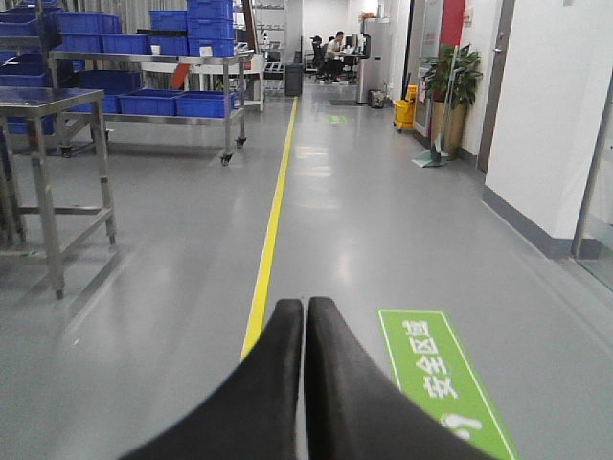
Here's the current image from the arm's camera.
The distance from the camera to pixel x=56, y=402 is 1.38 m.
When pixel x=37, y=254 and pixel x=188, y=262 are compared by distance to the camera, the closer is pixel x=37, y=254.
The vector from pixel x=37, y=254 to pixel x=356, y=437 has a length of 2.18 m.
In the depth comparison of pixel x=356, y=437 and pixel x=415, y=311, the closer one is pixel x=356, y=437.
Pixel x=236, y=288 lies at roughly 2.05 m from the camera.
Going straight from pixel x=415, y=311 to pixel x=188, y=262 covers 1.08 m.
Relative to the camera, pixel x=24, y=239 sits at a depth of 2.41 m.
